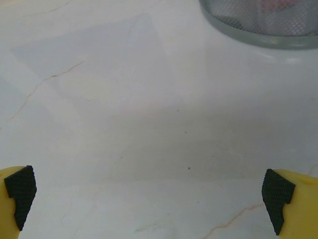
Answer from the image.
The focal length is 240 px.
**The bin at (266, 24): lateral and vertical shift needed to align the TCP?
(A) 10.0 centimetres to the right, 3.8 centimetres up (B) 10.0 centimetres to the left, 3.8 centimetres up (C) 10.0 centimetres to the left, 3.8 centimetres down (D) 10.0 centimetres to the right, 3.8 centimetres down**
A

**Robot self-check: advance 5 centimetres in gripper direction; still short of the bin at (266, 24)?
(A) No (B) Yes**
B

